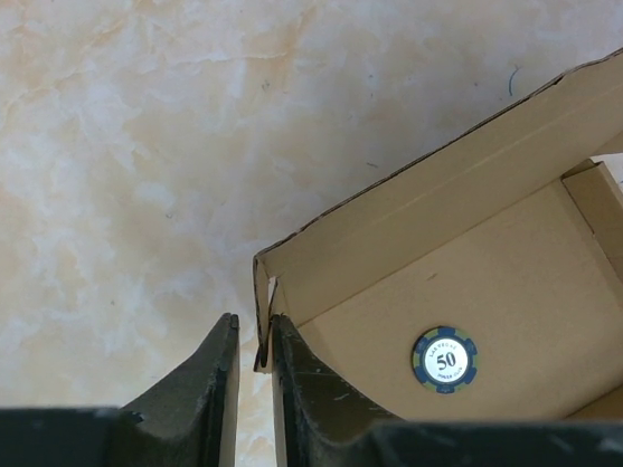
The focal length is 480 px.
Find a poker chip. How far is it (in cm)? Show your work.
Position in the image: (446, 350)
Endpoints: (444, 326), (444, 393)
Size in pixels = 393 − 326 = 67 px
Actual size ≈ 4.0 cm
Depth = focal length × actual size ÷ size in pixels = 480 × 4.0 ÷ 67 = 28.7 cm
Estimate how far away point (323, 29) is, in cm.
30.2
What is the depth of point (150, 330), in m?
0.295
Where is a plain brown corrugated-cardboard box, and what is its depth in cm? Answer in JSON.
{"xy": [492, 244], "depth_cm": 29.6}
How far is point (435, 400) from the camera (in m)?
0.292
